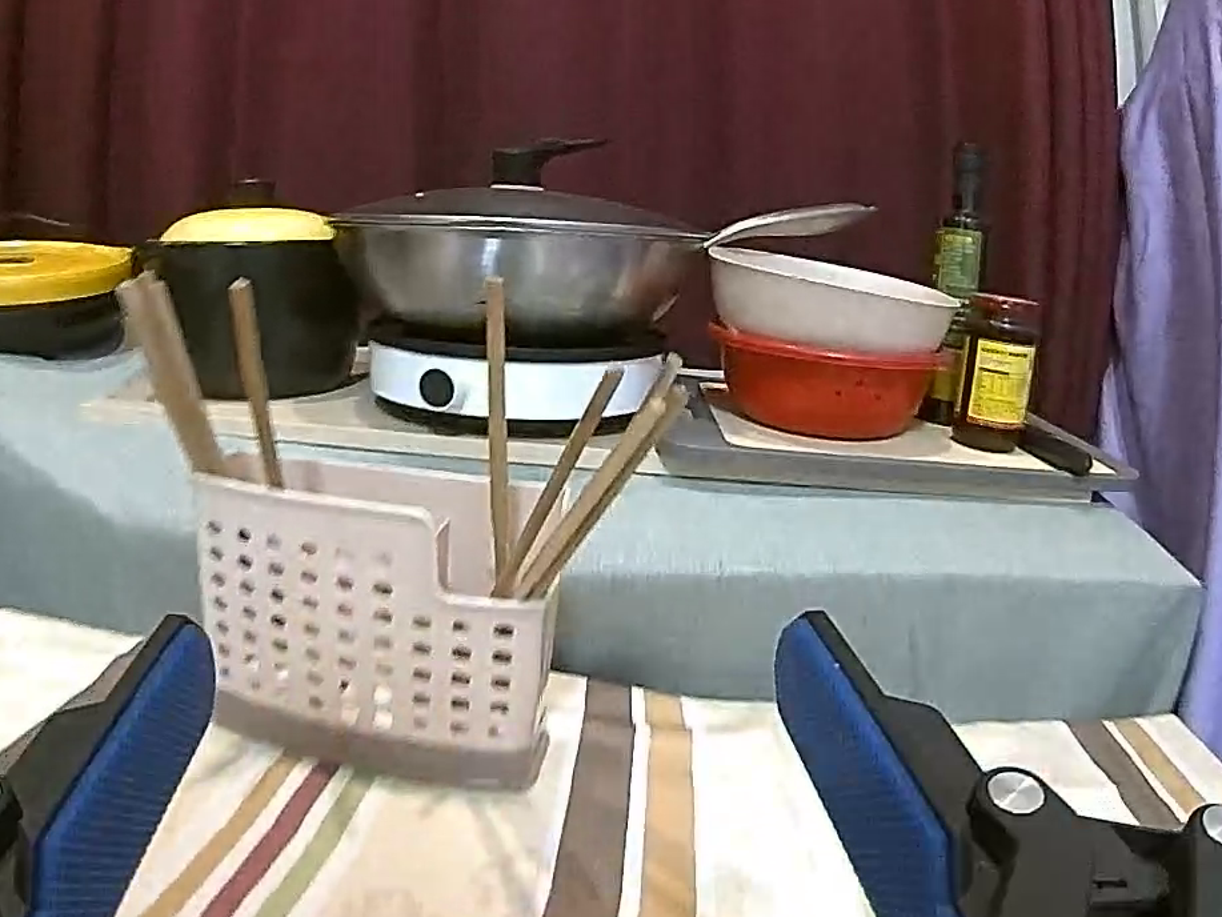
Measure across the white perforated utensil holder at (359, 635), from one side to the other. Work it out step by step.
Physical span ≈ 15.5 cm
Edge pixels: (358, 763), (380, 468)
Span in the image = √((380 − 358)² + (763 − 468)²) = 296 px
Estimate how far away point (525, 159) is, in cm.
67.9
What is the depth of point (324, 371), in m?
0.764
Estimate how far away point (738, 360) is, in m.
0.645
